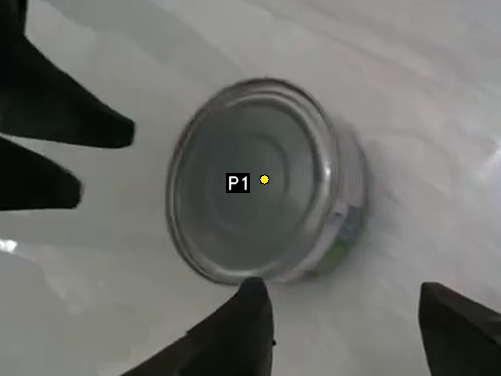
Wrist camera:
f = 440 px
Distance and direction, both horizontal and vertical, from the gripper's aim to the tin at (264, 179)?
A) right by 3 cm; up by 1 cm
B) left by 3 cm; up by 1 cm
B
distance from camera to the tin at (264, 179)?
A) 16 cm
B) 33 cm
A
